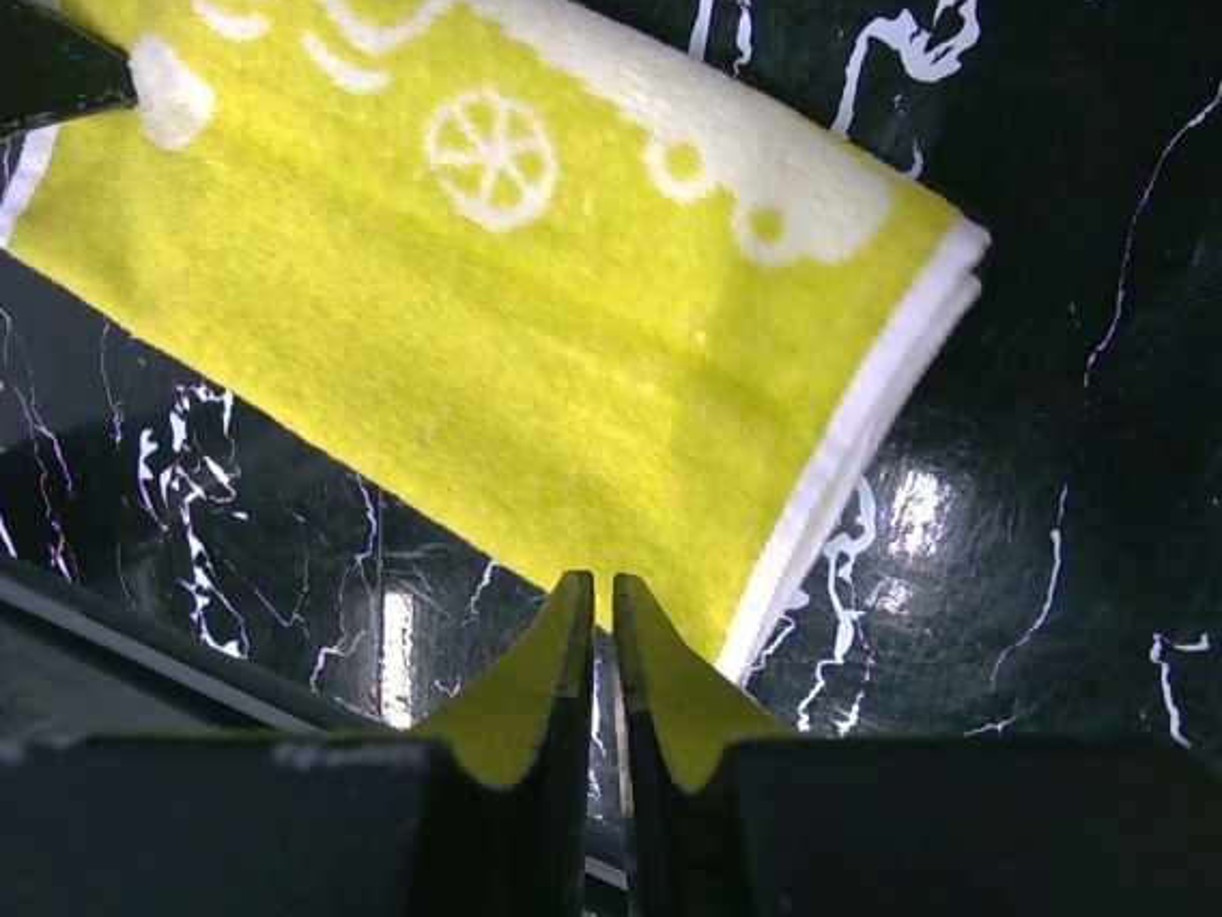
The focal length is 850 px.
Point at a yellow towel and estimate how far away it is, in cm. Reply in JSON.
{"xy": [532, 267], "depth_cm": 19.7}
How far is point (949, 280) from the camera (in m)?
0.16
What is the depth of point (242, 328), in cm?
23.1
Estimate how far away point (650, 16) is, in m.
0.18
